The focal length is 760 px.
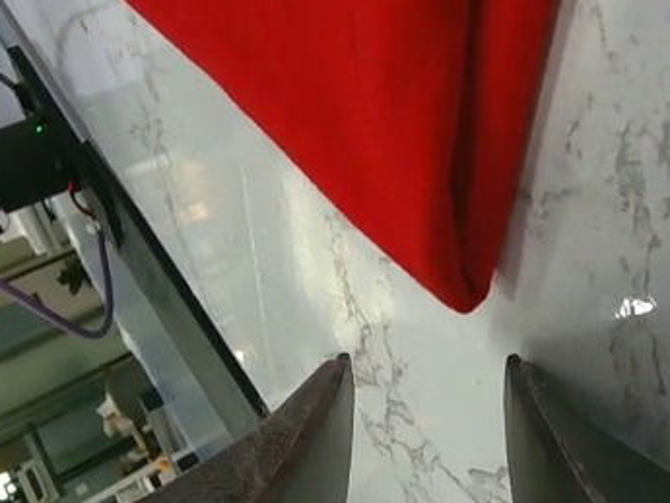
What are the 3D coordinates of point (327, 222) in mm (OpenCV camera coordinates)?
(-2, -8, 207)

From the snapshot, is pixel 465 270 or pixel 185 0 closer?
pixel 465 270

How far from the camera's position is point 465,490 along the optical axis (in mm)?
205

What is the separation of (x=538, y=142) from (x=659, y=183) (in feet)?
0.074

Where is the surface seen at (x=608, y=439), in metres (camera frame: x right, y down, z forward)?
(0.037, 0.025, 0.097)

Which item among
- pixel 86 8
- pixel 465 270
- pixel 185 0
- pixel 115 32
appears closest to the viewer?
pixel 465 270

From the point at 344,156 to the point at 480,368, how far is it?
2.22 inches

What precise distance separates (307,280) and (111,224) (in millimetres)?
375

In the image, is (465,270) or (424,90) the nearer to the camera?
(424,90)

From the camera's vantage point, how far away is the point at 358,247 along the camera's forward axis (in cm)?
19.4

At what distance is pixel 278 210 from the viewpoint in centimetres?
24.2

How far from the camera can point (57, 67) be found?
524 millimetres

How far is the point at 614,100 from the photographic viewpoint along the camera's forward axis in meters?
0.094

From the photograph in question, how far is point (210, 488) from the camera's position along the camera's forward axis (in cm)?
8.9

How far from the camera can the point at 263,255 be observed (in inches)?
11.16

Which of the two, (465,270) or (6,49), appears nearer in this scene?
(465,270)

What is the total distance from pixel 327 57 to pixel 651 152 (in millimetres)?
61

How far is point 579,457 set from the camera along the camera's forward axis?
3.60 inches

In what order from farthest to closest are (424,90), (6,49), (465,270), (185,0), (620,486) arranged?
(6,49), (185,0), (465,270), (424,90), (620,486)

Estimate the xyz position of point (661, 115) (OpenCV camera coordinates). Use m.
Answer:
(0.039, -0.016, 0.088)

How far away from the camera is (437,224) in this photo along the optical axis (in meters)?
0.124

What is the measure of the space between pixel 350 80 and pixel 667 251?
0.058m

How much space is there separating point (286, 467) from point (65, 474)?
208.97 inches
